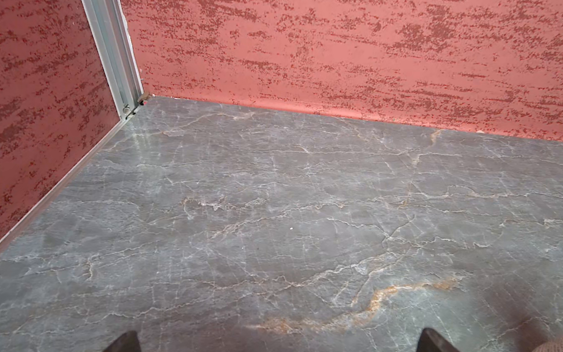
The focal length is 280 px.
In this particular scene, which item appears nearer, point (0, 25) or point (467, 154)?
point (0, 25)

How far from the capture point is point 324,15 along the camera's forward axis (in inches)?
14.87

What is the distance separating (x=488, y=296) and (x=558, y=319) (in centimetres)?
4.8

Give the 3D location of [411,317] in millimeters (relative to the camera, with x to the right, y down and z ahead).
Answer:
(97, 99, 208)

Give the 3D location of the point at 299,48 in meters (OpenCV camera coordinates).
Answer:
(0.025, -0.169, 0.406)

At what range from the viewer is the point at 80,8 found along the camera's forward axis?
0.367 m

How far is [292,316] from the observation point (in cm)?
20.3

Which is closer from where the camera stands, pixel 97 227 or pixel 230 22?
pixel 97 227

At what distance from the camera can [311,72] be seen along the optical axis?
16.68 inches

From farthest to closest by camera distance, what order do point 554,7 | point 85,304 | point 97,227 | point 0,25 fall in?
point 554,7 → point 0,25 → point 97,227 → point 85,304

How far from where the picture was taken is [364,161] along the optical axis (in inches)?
13.73

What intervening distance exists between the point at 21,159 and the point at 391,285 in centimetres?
39.5

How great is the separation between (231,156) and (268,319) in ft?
0.627

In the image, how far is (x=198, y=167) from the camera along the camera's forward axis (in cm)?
32.0

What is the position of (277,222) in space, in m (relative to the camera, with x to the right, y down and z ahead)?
(-0.004, 0.041, 0.268)

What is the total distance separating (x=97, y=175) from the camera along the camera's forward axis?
29.8 cm

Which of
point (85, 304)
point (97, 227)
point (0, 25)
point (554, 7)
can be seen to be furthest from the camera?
point (554, 7)

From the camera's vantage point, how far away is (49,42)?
0.327m

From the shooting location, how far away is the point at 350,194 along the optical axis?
0.304 meters

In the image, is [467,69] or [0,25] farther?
[467,69]

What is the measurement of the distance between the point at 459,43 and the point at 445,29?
0.028 m

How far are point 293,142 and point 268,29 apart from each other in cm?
15.5

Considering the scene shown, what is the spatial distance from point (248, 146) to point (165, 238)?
0.506ft
